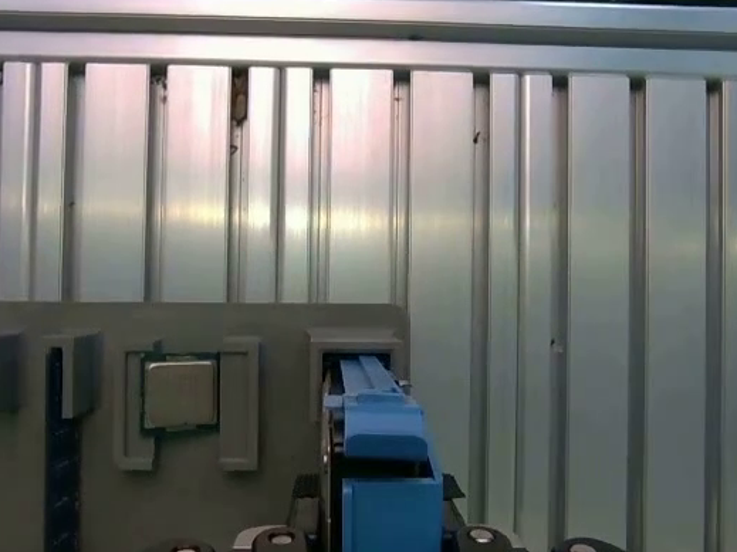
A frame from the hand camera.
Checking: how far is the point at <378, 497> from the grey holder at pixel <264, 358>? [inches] 6.1 inches
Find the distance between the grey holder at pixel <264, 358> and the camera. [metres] 0.261 metres
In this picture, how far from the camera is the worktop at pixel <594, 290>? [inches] 11.3 inches
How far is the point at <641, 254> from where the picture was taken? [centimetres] 29.1 centimetres
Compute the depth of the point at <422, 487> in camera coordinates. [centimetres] 11.5 centimetres
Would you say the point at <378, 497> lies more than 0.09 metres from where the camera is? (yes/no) yes
